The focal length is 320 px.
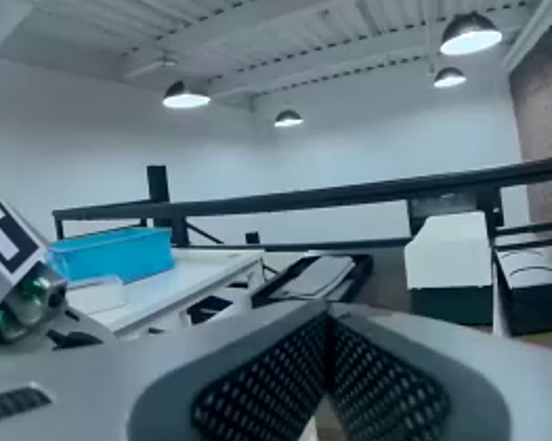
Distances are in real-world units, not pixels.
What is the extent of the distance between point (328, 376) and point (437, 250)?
475 mm

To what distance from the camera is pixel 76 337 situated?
226mm

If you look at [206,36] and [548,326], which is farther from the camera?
[206,36]

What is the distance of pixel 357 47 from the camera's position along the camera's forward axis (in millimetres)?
4357

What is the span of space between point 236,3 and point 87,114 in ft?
8.057

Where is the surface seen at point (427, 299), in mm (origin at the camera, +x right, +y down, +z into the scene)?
(273, 156, 553)

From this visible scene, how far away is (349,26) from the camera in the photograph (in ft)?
12.569

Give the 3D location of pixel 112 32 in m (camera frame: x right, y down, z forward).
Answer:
(-2.165, -2.238, 3.391)

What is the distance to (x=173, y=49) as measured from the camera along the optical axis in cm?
372.1

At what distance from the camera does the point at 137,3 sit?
9.360 ft

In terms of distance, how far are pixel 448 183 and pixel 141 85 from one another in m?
4.829

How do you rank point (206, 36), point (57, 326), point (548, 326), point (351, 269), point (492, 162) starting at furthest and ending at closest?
point (492, 162) > point (206, 36) > point (351, 269) > point (548, 326) > point (57, 326)

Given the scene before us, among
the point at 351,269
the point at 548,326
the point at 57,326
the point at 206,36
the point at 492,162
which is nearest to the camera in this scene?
the point at 57,326

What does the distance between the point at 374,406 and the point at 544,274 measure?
55.5 centimetres

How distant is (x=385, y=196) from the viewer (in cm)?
117.8

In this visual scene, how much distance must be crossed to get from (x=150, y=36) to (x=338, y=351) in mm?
4691

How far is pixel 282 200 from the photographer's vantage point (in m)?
1.441

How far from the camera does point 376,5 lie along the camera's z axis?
3236mm

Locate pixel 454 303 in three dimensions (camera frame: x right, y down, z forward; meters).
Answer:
(0.315, 0.163, 0.526)

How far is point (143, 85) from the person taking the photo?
4548 millimetres

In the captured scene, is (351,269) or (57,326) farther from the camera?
(351,269)

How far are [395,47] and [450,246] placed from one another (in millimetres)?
4751
